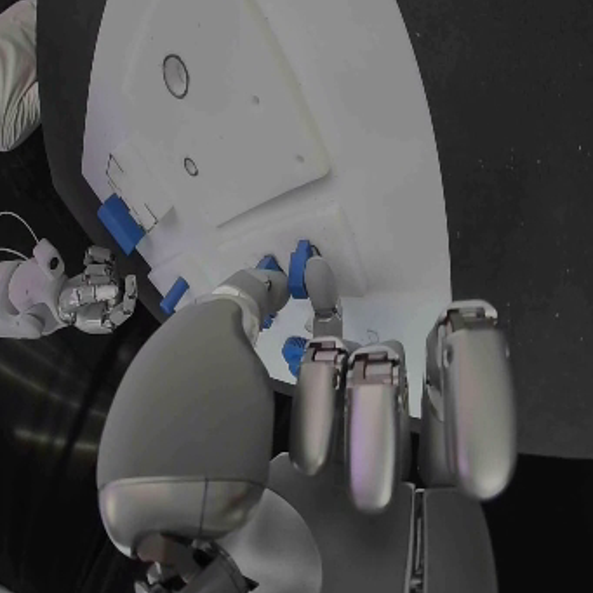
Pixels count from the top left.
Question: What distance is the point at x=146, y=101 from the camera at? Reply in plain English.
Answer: Relative to the camera, the point at x=146, y=101 sits at a depth of 12.0 cm.

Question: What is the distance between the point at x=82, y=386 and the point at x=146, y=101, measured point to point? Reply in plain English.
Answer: The direct distance between the point at x=82, y=386 and the point at x=146, y=101 works out to 117.2 cm.

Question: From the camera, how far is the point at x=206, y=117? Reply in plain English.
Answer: The point at x=206, y=117 has a depth from the camera of 11.3 cm.

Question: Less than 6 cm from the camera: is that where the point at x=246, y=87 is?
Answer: no

